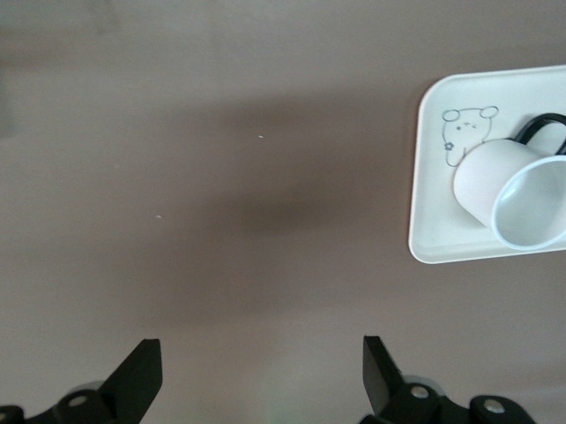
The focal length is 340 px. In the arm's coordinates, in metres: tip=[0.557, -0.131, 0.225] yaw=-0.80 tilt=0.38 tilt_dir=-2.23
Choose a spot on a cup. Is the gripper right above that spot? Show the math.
Cup: at (522, 199)
Where the gripper would land: (263, 178)
Error right in the picture: about 0.293 m
Error up in the picture: about -0.030 m
Picture right, in the arm's axes = (cos(yaw), sin(yaw)) = (cos(-0.80), sin(-0.80)) = (0.697, -0.717)
Picture up, in the arm's axes = (-sin(yaw), cos(yaw)) = (0.717, 0.697)
Move = error right * picture right + error up * picture up = 0.293 * (0.697, -0.717) + (-0.030) * (0.717, 0.697) = (0.183, -0.231) m
Goal = tip + move = (0.557, -0.131) + (0.183, -0.231) = (0.740, -0.362) m
Distance to move = sqrt(0.183^2 + (-0.231)^2) = 0.295 m
Lined up (within 0.02 m)? 0.295 >= 0.02, so no
